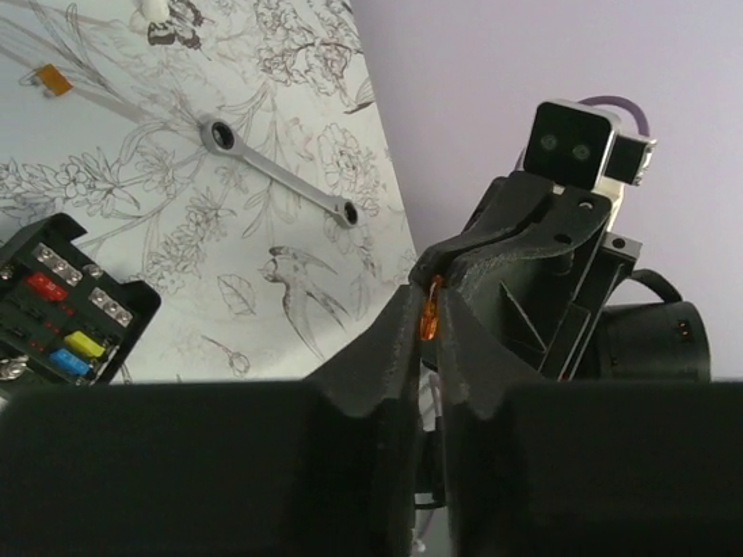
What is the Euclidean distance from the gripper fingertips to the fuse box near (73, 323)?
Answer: 25.7 centimeters
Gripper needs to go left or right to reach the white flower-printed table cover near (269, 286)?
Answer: left
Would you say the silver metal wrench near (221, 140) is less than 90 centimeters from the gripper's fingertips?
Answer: yes
